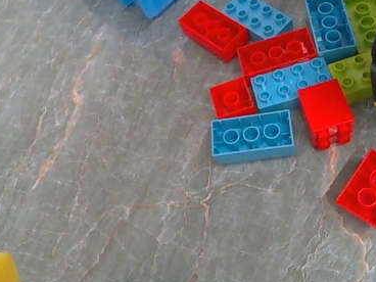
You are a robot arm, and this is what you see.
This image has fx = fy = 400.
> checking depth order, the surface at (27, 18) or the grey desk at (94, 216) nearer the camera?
The grey desk at (94, 216)
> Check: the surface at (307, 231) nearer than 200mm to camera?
No
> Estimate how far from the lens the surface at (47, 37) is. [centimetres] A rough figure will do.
47cm
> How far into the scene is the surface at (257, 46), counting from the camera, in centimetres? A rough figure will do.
35cm
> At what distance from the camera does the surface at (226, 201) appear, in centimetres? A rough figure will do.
32cm
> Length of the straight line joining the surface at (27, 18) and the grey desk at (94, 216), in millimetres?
282mm
